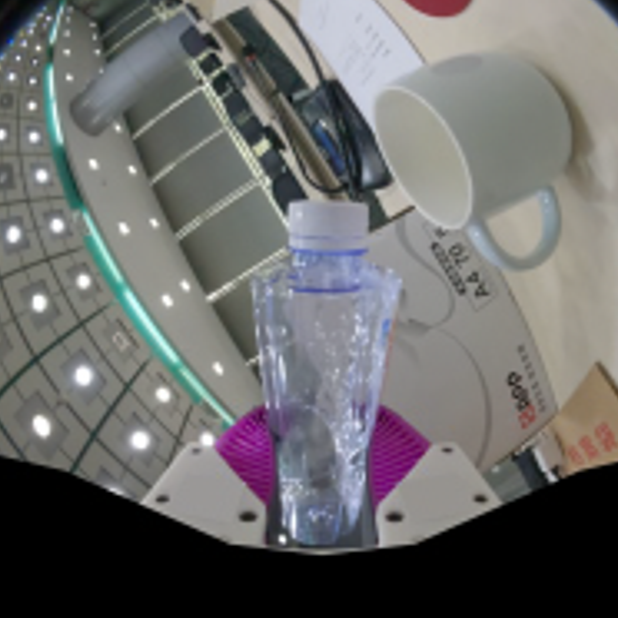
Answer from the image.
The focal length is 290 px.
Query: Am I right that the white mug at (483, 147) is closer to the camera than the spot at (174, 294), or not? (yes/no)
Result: yes
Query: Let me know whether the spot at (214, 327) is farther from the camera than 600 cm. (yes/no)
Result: no
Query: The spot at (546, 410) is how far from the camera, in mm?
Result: 241 mm
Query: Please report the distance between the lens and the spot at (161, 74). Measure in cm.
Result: 281.7 cm
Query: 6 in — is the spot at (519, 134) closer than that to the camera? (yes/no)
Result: yes
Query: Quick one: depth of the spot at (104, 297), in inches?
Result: 103.0 in
